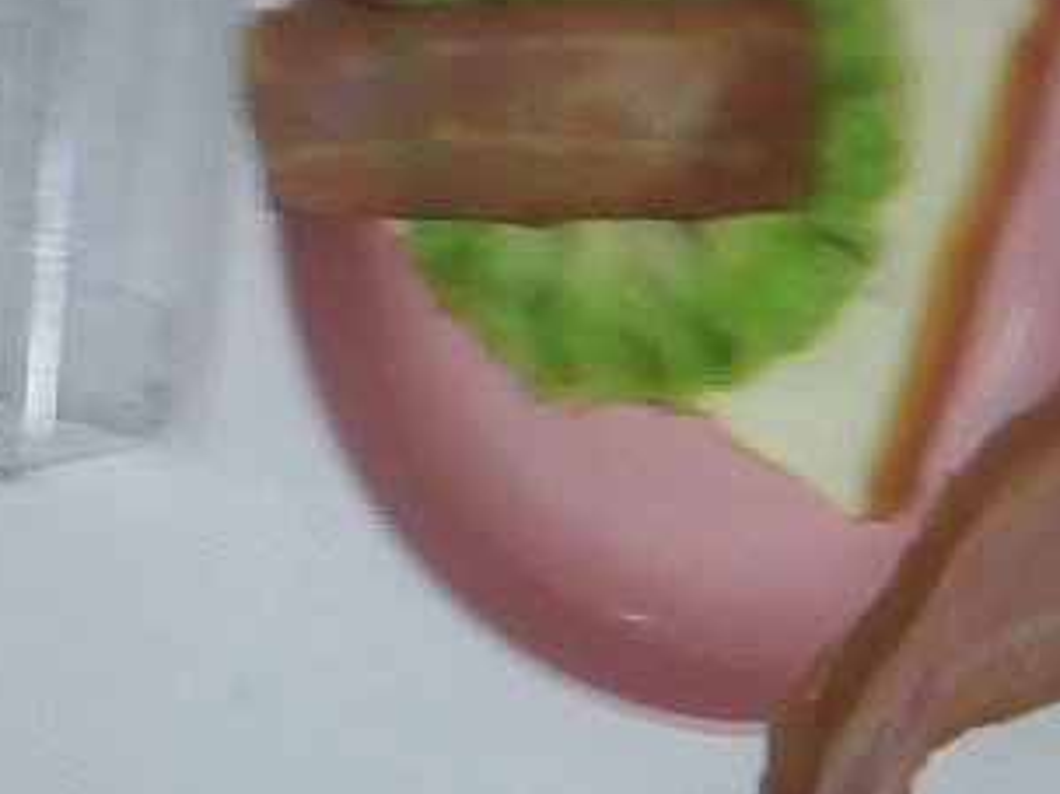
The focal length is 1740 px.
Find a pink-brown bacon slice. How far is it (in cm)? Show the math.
Position in the image: (533, 113)
Edges: (530, 0), (535, 220)
Apparent span = √((535 − 530)² + (220 − 0)²) = 220 px
Physical span ≈ 4.3 cm
Depth = focal length × physical span ÷ apparent span = 1740 × 4.3 ÷ 220 = 34.0 cm
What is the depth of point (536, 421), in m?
0.385
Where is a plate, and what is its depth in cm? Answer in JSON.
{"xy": [634, 550], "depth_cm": 37.6}
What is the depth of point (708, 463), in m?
0.369
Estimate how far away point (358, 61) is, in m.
0.357
